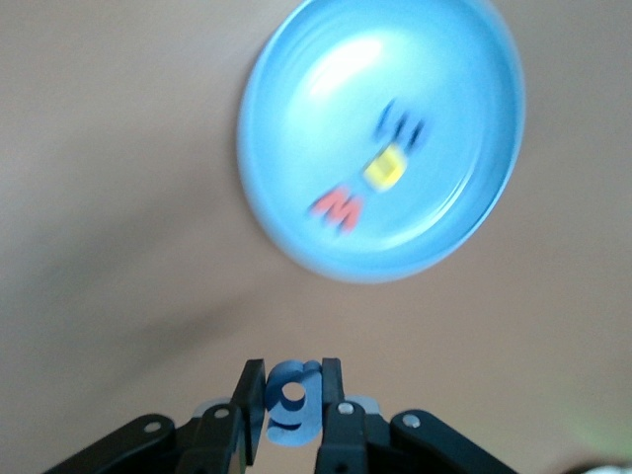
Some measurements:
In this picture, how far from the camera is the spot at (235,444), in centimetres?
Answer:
It's 9.8 centimetres away.
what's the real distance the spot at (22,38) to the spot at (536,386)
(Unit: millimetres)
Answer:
It comes to 519 millimetres.
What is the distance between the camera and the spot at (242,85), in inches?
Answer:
About 9.4 inches from the camera.
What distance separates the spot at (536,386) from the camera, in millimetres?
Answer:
I'd estimate 407 millimetres.
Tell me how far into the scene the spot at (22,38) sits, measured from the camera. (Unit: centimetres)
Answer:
Approximately 20.7 centimetres.
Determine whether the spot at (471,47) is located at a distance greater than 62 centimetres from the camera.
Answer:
no
